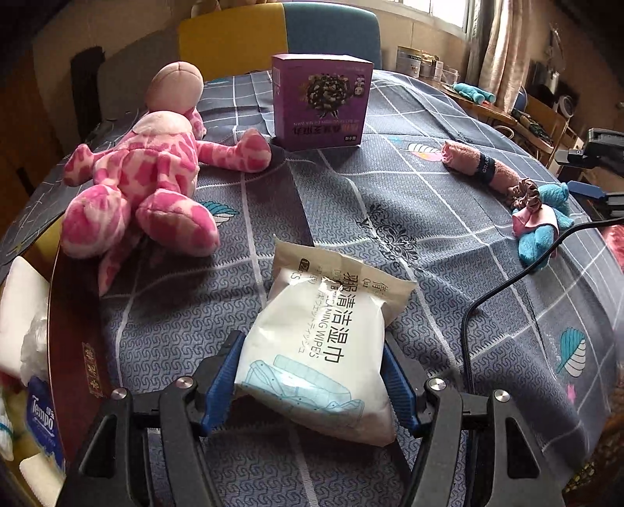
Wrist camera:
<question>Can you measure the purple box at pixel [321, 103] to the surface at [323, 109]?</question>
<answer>about 0.3 inches</answer>
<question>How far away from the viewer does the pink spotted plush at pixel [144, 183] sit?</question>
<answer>about 5.2 inches</answer>
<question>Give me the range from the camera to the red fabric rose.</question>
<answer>no red fabric rose visible</answer>
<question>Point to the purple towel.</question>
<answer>not in frame</answer>
